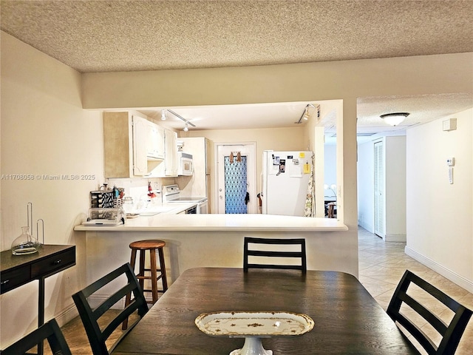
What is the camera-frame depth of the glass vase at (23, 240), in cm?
218.4
